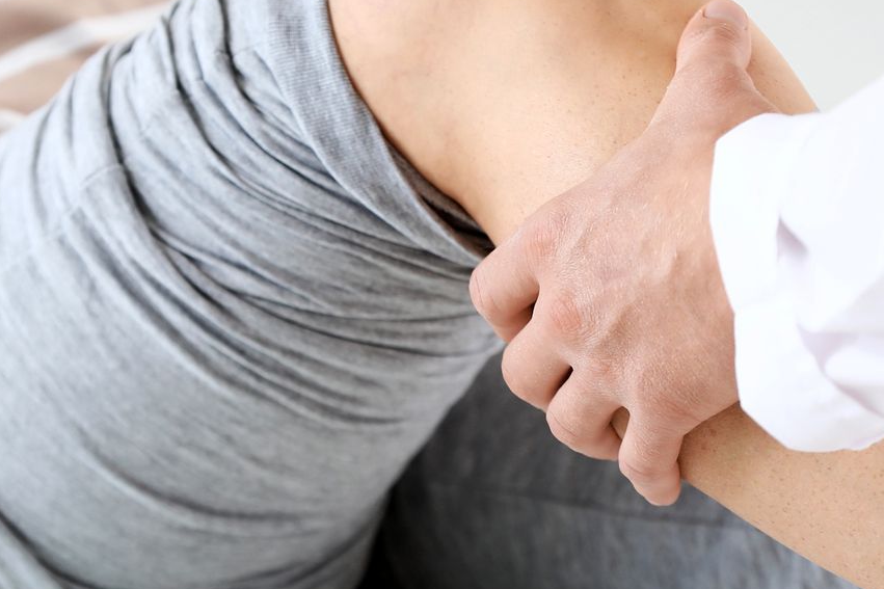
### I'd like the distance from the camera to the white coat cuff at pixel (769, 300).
0.810 metres

